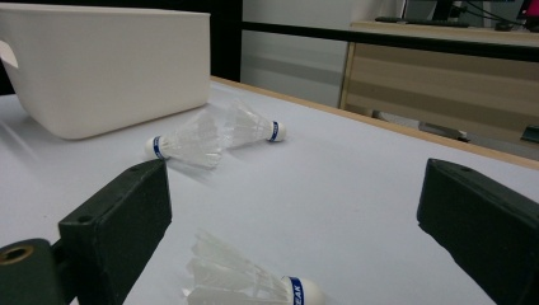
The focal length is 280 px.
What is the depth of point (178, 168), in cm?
30.0
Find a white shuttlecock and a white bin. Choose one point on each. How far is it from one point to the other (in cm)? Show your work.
White shuttlecock: pixel (249, 128), depth ≈ 34.8 cm
White bin: pixel (107, 65), depth ≈ 33.2 cm
Gap across the image ≈ 18.7 cm
Depth gap = 34.8 - 33.2 = 1.6 cm
Total distance = √(gap across the image² + depth gap²) = √(18.7² + 1.6²) = 18.8 cm
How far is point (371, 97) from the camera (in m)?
1.48
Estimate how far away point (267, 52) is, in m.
1.72
